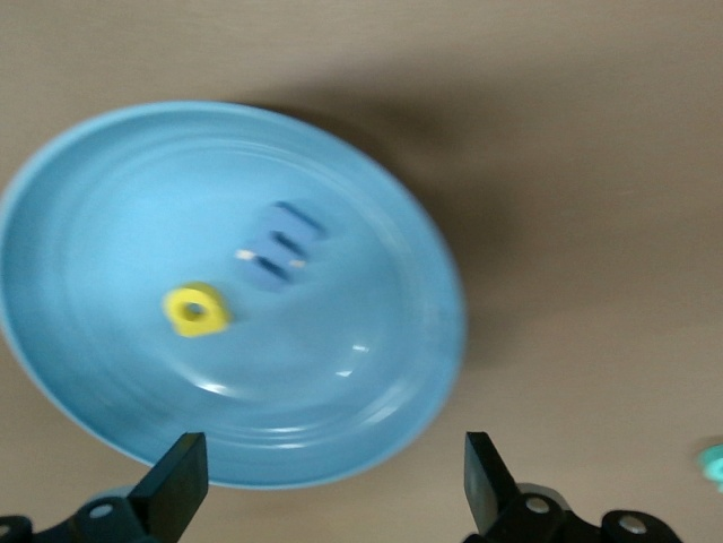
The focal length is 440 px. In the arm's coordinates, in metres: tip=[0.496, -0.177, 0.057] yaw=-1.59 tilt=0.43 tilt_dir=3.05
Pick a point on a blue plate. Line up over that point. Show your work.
Blue plate: pixel (332, 364)
Where the gripper would land: (346, 344)
Gap right in the image ≈ -0.008 m
Gap up in the image ≈ -0.012 m
Image right, in the arm's axes = (cos(yaw), sin(yaw)) = (cos(-1.59), sin(-1.59)) = (-0.019, -1.000)
Image up, in the arm's axes = (-sin(yaw), cos(yaw)) = (1.000, -0.019)
Move = gap right · image right + gap up · image up = -0.008 · (-0.019, -1.000) + (-0.012) · (1.000, -0.019) = (-0.012, 0.008) m
Goal = tip + move = (0.496, -0.177) + (-0.012, 0.008) = (0.484, -0.169) m
Length of the move = √((-0.012)² + 0.008²) = 0.014 m
Lined up already (within 0.02 m)? 0.014 < 0.02, so yes
